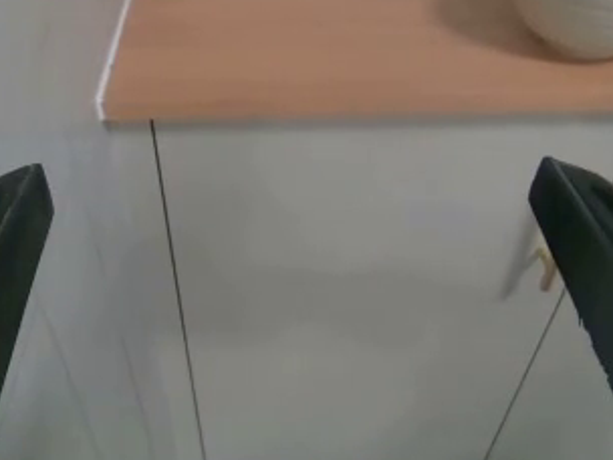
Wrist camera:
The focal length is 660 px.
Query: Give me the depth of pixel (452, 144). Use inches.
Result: 20.3 inches
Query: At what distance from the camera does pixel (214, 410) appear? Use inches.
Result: 31.7 inches
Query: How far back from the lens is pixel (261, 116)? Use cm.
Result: 46.6 centimetres
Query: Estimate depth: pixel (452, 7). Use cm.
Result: 58.8 centimetres
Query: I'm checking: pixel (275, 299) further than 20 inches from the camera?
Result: yes
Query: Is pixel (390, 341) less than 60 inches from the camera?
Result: yes
